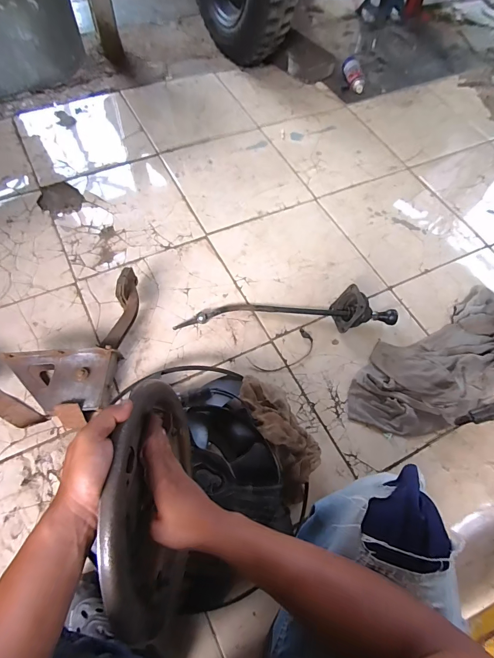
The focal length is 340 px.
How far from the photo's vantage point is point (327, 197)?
1.163 metres

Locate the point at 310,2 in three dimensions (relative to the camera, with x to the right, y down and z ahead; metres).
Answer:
(0.278, -1.437, 1.655)

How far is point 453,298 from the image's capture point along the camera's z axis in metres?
1.002

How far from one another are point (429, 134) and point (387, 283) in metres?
0.705

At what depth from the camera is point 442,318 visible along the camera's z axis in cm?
97.2

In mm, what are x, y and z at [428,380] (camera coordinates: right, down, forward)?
(435, 128, 827)

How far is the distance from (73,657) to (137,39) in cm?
186.2

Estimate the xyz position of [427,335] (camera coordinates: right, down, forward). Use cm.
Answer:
(48.5, 2.2, 94.3)

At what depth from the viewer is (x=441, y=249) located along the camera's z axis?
3.580 feet

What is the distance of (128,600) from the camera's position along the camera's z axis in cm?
30.8

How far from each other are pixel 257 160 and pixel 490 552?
1.235m

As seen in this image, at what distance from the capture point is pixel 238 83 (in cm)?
138.0

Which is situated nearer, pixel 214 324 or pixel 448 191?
pixel 214 324

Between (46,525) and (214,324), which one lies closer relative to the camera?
(46,525)

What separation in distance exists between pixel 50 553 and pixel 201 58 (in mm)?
1720

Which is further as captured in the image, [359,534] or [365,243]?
[365,243]

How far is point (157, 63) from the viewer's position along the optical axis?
1403mm

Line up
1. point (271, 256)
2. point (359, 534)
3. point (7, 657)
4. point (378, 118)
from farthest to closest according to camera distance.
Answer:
point (378, 118) > point (271, 256) > point (359, 534) > point (7, 657)

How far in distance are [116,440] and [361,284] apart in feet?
2.752

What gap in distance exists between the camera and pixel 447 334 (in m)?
0.921

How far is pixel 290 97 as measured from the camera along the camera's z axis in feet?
4.497

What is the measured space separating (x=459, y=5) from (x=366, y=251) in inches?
64.01

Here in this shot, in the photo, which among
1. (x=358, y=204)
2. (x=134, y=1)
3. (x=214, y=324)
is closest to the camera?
(x=214, y=324)
